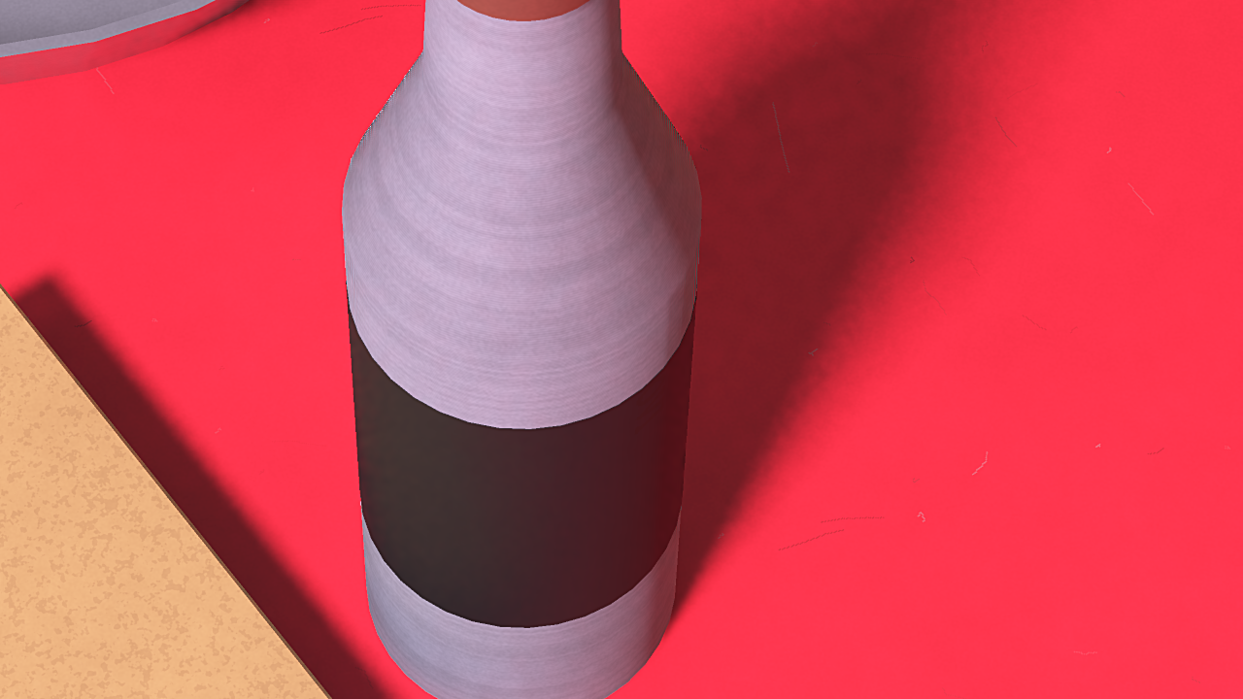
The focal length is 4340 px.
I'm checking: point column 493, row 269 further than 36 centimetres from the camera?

yes

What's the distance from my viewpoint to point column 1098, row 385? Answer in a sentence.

Point column 1098, row 385 has a depth from the camera of 86.7 centimetres.

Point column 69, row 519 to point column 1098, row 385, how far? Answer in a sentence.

Point column 69, row 519 and point column 1098, row 385 are 20.6 centimetres apart.

